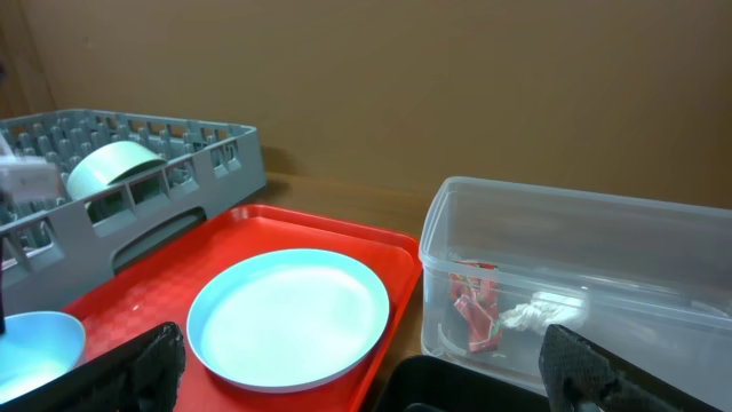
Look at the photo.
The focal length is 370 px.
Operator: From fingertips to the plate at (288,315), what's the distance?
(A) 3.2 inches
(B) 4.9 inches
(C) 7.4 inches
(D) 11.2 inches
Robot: D
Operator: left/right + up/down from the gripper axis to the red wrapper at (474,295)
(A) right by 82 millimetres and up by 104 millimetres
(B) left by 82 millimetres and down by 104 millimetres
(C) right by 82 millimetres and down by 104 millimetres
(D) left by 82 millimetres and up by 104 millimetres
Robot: C
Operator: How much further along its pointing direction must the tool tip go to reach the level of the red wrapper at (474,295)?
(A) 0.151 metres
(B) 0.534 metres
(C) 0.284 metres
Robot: A
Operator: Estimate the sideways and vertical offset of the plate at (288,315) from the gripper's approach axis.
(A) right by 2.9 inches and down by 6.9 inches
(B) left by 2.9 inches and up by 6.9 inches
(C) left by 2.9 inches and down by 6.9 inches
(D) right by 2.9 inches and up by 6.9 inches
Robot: C
